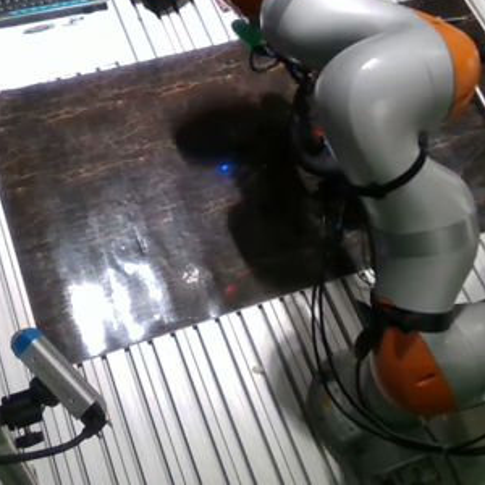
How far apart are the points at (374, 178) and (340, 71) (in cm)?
13.9
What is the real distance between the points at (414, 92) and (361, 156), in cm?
9.7
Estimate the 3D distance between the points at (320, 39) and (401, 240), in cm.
29.3
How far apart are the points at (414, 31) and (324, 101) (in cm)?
14.3
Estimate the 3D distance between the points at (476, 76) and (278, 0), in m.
0.290
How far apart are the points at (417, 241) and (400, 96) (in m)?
0.190
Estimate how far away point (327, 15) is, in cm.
99.6
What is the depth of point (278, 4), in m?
1.042
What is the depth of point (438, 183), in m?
0.913
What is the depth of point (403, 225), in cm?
93.1
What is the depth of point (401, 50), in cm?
88.4
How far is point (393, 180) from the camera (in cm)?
90.4
